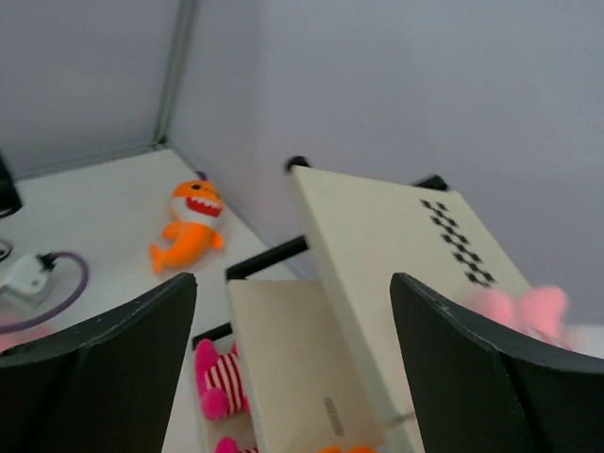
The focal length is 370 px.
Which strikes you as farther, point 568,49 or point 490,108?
point 490,108

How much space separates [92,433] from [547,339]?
24.6 centimetres

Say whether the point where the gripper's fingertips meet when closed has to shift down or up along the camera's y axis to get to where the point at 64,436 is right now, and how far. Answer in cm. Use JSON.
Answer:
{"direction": "down", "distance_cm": 1.8}

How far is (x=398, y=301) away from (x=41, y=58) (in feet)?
2.643

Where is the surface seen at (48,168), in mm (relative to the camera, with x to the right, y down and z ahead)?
(-547, -132, 789)

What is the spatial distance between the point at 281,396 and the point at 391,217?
23.1 centimetres

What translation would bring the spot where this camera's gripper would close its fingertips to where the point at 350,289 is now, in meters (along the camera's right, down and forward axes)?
(0.039, 0.024, 0.124)

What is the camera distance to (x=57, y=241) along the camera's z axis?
0.664 metres

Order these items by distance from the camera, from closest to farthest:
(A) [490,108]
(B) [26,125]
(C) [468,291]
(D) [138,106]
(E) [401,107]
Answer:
(C) [468,291]
(A) [490,108]
(E) [401,107]
(B) [26,125]
(D) [138,106]

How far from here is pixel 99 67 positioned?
2.478 ft

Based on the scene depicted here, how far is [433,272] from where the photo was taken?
13.28 inches

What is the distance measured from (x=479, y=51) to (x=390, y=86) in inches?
5.55

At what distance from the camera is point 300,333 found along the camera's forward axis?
477mm

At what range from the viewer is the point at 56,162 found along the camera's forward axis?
2.654 ft

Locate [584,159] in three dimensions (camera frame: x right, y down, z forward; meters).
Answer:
(0.380, -0.093, 0.490)

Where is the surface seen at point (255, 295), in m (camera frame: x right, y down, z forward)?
(-0.061, 0.087, 0.486)

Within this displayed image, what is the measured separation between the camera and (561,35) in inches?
18.32

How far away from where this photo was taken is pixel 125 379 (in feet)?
0.290

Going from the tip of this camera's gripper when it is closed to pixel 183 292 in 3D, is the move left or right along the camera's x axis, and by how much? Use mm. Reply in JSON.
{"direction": "left", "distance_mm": 39}

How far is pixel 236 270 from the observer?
1.643ft

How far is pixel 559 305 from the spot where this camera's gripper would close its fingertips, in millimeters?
199

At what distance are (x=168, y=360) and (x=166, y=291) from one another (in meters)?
0.022

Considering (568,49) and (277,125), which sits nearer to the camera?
(568,49)

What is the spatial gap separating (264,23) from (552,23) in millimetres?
482

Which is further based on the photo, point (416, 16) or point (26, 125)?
point (26, 125)

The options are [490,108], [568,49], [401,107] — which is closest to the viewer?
[568,49]

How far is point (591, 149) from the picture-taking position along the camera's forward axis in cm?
48.3
